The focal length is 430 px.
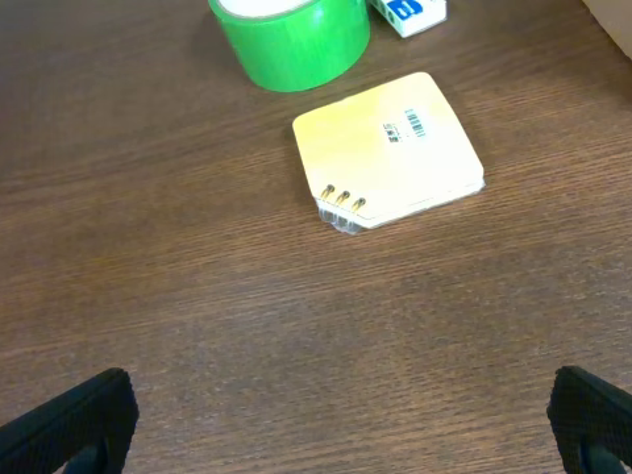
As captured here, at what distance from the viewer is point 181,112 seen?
0.29 metres

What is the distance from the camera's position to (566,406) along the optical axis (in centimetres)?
8.6

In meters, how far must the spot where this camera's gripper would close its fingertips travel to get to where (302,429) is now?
0.09

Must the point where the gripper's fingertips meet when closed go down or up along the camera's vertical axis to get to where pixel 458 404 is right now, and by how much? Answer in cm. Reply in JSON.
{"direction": "down", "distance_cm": 3.2}

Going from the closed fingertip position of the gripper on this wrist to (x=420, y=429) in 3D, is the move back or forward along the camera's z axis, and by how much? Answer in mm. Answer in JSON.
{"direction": "forward", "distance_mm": 68}

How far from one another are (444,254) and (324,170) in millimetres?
71

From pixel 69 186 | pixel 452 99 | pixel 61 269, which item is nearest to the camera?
pixel 452 99

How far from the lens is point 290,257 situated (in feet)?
0.70

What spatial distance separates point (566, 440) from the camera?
0.09m

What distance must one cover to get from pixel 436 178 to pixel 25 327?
23.0 centimetres

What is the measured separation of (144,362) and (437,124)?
18.3cm

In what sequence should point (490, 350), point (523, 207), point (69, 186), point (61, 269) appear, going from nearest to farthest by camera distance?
point (490, 350)
point (523, 207)
point (61, 269)
point (69, 186)

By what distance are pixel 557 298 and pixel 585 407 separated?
0.10m

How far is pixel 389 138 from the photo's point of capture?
209mm

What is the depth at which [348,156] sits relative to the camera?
21.2 centimetres

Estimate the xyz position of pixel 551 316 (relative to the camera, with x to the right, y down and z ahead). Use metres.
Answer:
(0.096, 0.032, 0.167)

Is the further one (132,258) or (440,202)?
(132,258)

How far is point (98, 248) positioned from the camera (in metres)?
0.25

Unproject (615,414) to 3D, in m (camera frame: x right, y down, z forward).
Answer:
(0.052, 0.031, 0.070)

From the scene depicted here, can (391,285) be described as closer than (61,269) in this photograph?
Yes

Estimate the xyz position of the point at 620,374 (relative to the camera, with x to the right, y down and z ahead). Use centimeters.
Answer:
(11.4, 5.2, 15.0)

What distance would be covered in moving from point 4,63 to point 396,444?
427 mm

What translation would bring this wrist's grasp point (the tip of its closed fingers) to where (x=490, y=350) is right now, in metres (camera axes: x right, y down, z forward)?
(0.064, 0.012, 0.073)

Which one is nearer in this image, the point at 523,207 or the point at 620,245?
the point at 620,245

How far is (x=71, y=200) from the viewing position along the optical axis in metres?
0.28

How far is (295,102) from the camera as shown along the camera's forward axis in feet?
0.86

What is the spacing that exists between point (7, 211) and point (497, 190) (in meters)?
0.30
